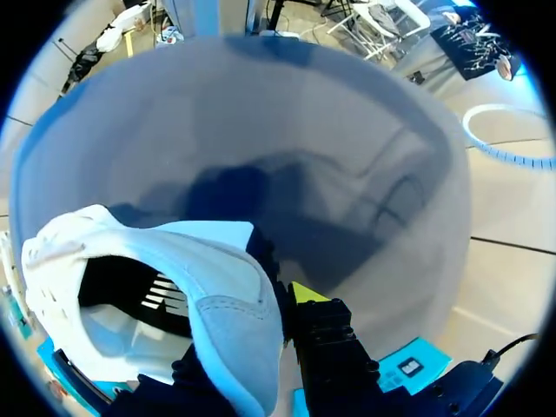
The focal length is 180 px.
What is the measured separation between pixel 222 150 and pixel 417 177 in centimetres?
31.8

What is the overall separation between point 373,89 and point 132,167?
1.258 feet

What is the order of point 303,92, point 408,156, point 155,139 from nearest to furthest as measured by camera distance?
point 155,139
point 303,92
point 408,156

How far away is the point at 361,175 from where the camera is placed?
0.229 m

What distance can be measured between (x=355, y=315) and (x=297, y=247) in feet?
0.531

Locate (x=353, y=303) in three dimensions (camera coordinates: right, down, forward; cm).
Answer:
(11.7, 13.8, 23.8)

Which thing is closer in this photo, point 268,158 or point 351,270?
point 268,158

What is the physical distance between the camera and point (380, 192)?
0.236 metres

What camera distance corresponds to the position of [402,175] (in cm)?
24.5

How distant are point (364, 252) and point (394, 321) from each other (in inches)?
7.82

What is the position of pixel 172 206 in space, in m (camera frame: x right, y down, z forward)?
(-0.120, -0.007, 0.188)

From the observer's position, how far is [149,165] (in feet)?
0.591

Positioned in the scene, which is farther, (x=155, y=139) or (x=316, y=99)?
(x=316, y=99)

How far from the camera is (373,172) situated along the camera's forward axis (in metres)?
0.233

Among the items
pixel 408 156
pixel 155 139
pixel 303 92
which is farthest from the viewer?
pixel 408 156

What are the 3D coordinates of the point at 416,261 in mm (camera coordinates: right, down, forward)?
(263, 91, 263)

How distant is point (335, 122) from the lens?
0.719 feet

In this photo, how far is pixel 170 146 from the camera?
18.4cm

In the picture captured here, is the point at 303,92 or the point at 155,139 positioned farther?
the point at 303,92

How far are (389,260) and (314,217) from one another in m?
0.154

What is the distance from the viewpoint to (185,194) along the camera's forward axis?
19.1 cm

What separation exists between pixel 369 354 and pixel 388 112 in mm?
469

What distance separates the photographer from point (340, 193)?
0.224 m
